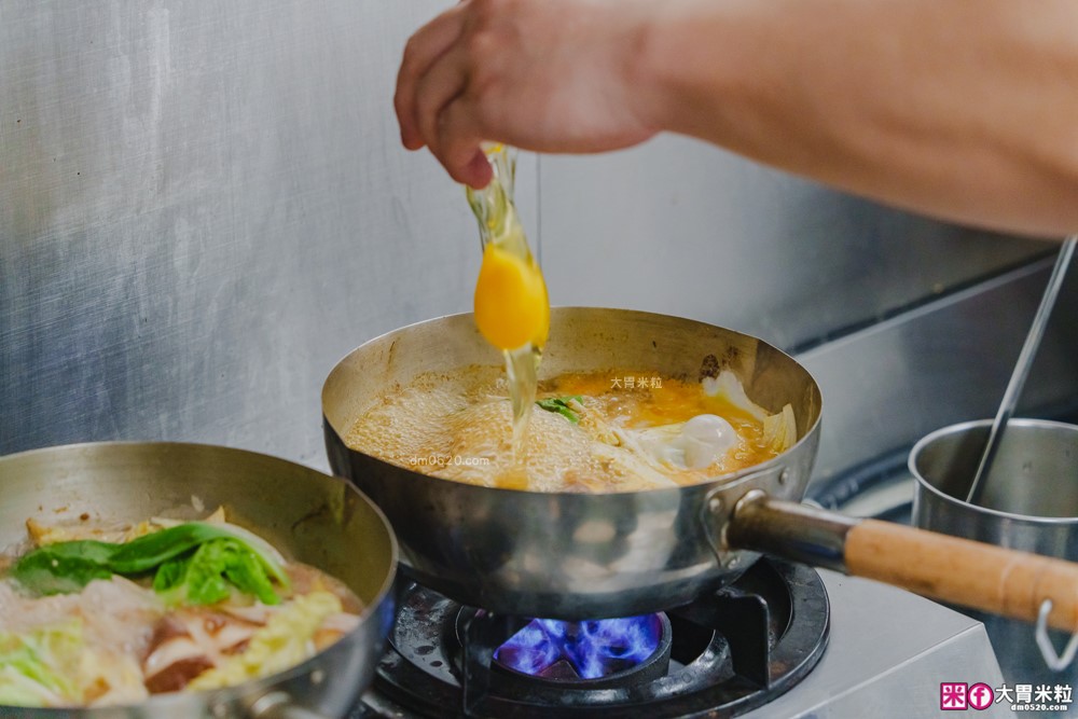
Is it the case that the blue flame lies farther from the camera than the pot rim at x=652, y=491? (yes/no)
yes
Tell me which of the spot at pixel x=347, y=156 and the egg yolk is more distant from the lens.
The spot at pixel x=347, y=156 is further away.
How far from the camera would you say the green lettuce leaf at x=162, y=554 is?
Depth: 0.716 metres.
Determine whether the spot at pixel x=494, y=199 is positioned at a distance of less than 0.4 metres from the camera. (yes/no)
no
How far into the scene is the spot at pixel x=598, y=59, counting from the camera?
Its depth is about 0.684 metres.
